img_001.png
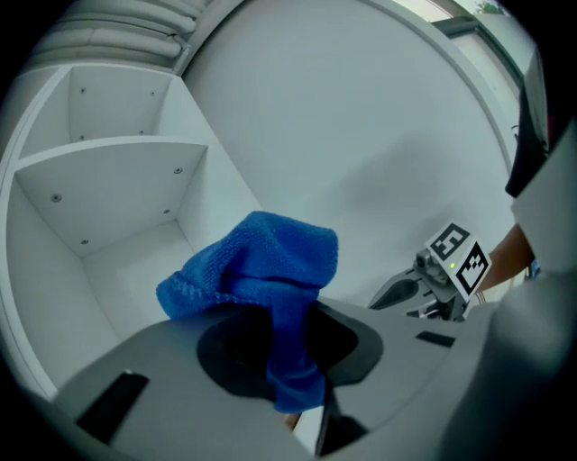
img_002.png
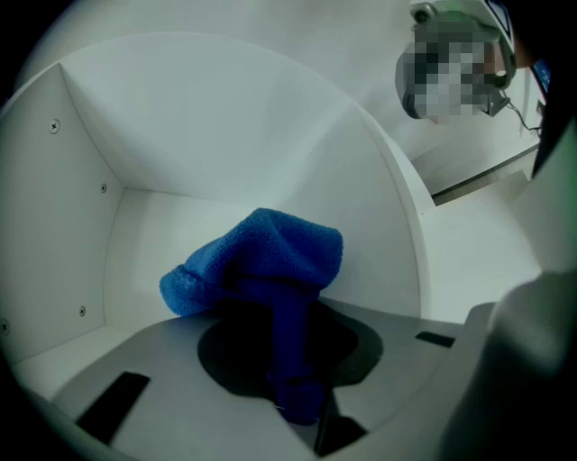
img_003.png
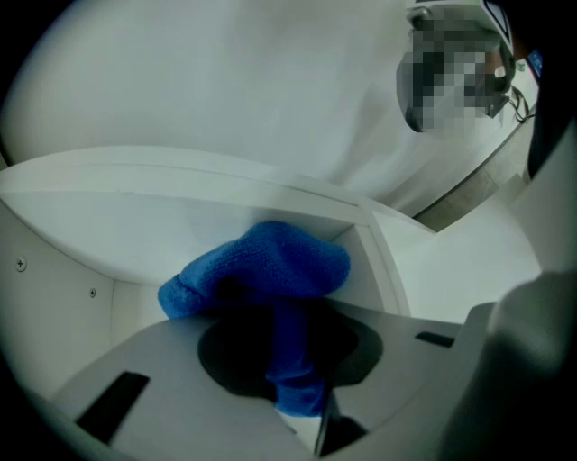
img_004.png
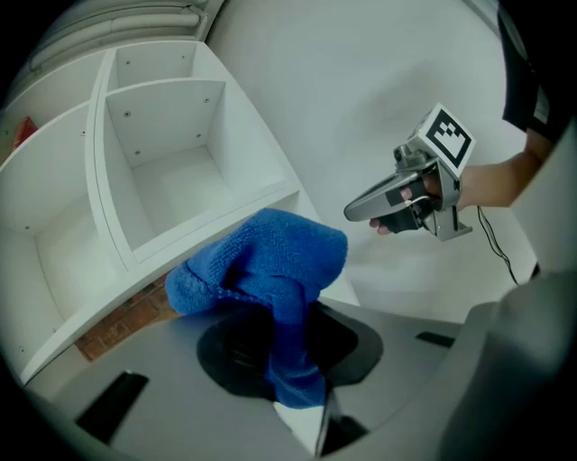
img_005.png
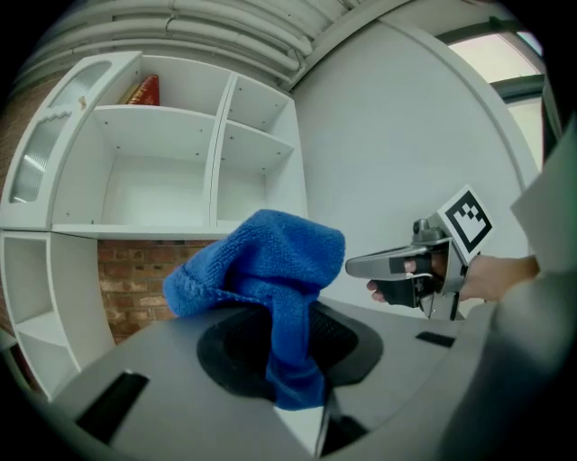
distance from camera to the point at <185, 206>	430 mm
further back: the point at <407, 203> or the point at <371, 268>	the point at <407, 203>
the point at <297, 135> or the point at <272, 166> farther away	the point at <272, 166>
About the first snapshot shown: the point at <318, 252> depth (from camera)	91 mm
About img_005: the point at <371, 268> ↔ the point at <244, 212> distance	538 mm
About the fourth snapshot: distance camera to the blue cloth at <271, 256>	81 mm
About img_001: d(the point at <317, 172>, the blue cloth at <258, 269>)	453 mm
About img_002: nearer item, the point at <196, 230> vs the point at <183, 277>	the point at <183, 277>
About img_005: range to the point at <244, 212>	580 mm
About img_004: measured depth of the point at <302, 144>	528 mm
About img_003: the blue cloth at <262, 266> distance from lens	73 mm
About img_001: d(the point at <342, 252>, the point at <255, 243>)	486 mm
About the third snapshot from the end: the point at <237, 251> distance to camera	75 mm
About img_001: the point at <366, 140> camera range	357 mm
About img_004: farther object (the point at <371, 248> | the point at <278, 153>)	the point at <371, 248>
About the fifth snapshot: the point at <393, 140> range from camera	464 mm
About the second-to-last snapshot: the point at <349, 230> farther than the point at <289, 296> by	520 mm
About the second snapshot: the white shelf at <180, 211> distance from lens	211 mm
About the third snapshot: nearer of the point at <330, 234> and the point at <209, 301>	the point at <209, 301>
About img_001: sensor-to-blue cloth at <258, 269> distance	81 mm
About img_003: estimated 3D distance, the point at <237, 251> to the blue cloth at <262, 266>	17 mm
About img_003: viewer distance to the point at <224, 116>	246 mm
